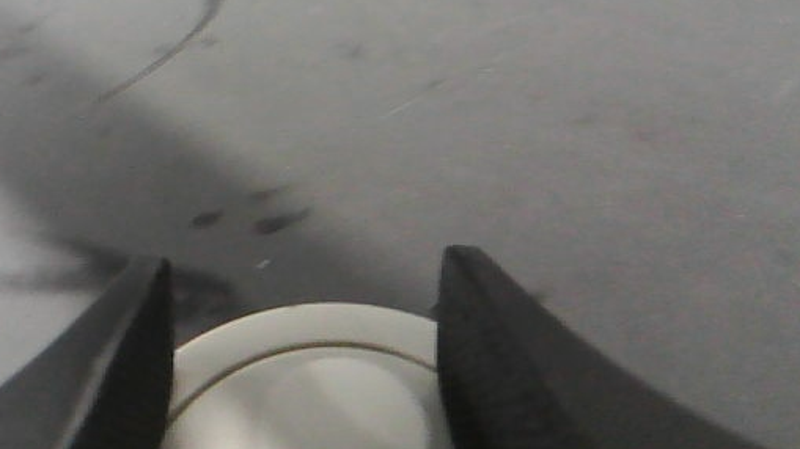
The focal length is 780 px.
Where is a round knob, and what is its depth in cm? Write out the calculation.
Pixel: (341, 443)
Endpoints: (260, 438), (428, 438)
Span in the image = 428 - 260 = 168 px
True span: about 2.0 cm
Depth = focal length * true span / span in the image = 780 * 2.0 / 168 = 9.3 cm
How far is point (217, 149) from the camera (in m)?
0.329
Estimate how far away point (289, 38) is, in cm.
41.6
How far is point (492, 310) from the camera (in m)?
0.098
